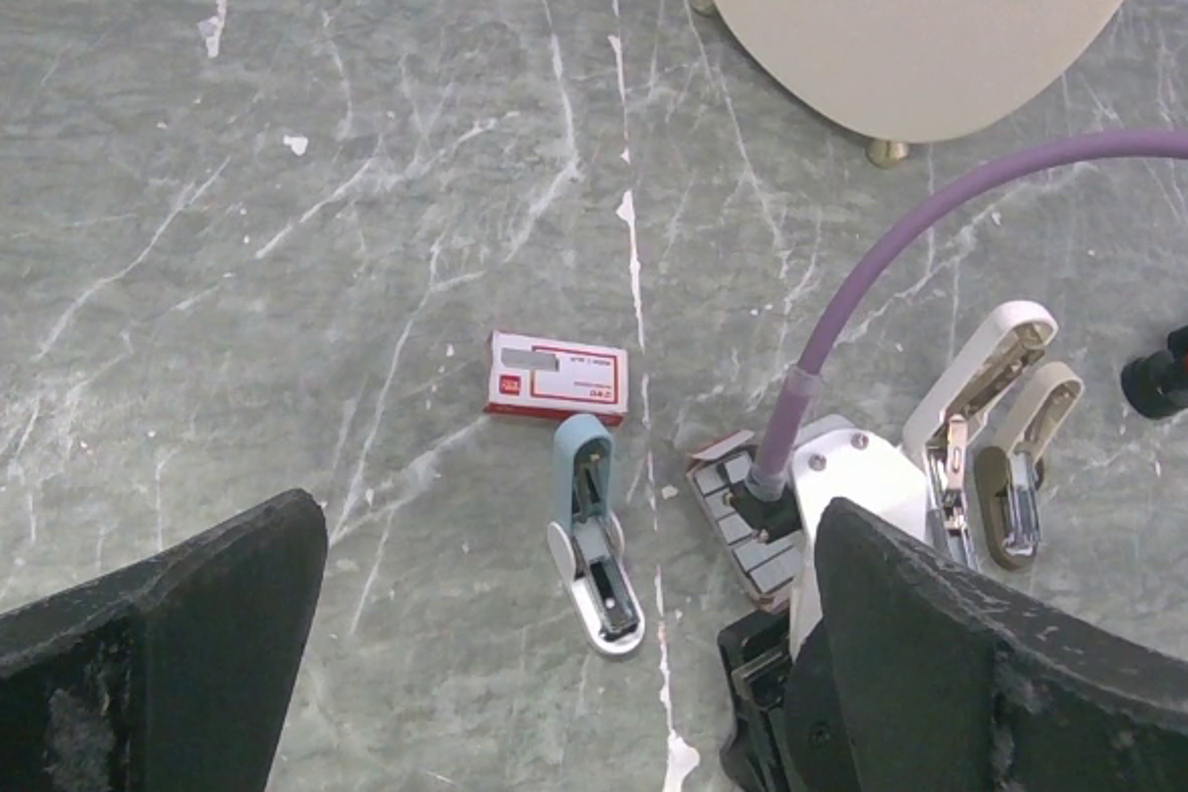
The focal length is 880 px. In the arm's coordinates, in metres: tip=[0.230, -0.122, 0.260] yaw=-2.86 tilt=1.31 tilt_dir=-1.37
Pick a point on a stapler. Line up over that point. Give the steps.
Stapler: pixel (582, 534)
Where the gripper would land: (406, 675)
Offset right in the image: about 0.070 m
Offset up in the image: about 0.063 m
Image right, in the arm's axes = (cos(yaw), sin(yaw)) = (cos(-2.86), sin(-2.86)) = (-0.961, -0.278)
Image up, in the arm's axes = (-sin(yaw), cos(yaw)) = (0.278, -0.961)
Move = offset right * image right + offset up * image up = 0.070 * (-0.961, -0.278) + 0.063 * (0.278, -0.961) = (-0.050, -0.080) m
New position = tip + move = (0.230, -0.122) + (-0.050, -0.080) = (0.180, -0.202) m
Length of the move = sqrt((-0.050)^2 + (-0.080)^2) = 0.094 m
Lined up before moving (within 0.02 m)? 0.094 >= 0.02, so no
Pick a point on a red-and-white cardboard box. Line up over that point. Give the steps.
Red-and-white cardboard box: pixel (558, 378)
Where the gripper would land: (406, 675)
Offset right in the image: about 0.057 m
Offset up in the image: about 0.140 m
Image right, in the arm's axes = (cos(yaw), sin(yaw)) = (cos(-2.86), sin(-2.86)) = (-0.961, -0.278)
Image up, in the arm's axes = (-sin(yaw), cos(yaw)) = (0.278, -0.961)
Move = offset right * image right + offset up * image up = 0.057 * (-0.961, -0.278) + 0.140 * (0.278, -0.961) = (-0.016, -0.150) m
New position = tip + move = (0.230, -0.122) + (-0.016, -0.150) = (0.214, -0.272) m
Length of the move = sqrt((-0.016)^2 + (-0.150)^2) = 0.151 m
Lined up before moving (within 0.02 m)? 0.151 >= 0.02, so no
